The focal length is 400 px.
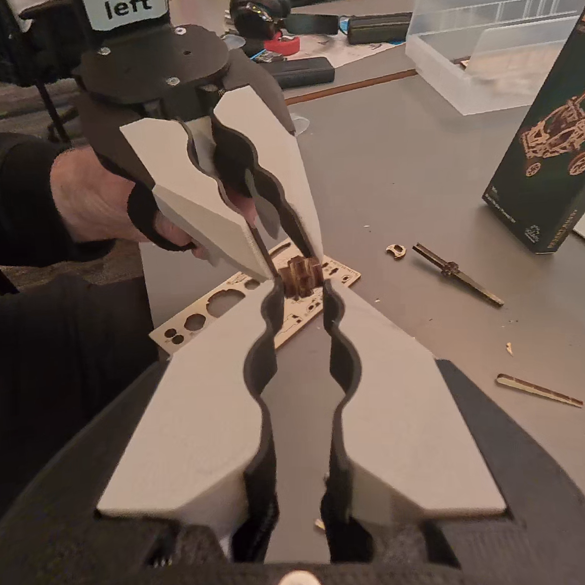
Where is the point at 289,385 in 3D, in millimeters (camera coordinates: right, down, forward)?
(-2, 70, 288)

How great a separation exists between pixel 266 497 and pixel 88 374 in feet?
0.632

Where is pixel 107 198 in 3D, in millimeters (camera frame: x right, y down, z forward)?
(-117, -57, 263)

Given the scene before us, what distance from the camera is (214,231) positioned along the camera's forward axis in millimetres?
164

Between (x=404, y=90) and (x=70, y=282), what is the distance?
549 mm

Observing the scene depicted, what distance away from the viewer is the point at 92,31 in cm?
21.2

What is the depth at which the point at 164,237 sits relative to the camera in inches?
8.69

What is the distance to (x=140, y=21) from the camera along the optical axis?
0.218 m

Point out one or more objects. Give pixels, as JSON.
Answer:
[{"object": "cut-out wooden sheet", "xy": [219, 308]}]

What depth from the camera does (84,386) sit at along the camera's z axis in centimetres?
32.0

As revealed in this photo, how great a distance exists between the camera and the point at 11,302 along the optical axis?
0.399m

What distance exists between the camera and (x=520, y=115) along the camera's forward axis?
551mm

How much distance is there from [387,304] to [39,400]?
11.25 inches

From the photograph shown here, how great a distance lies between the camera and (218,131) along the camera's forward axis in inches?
7.73
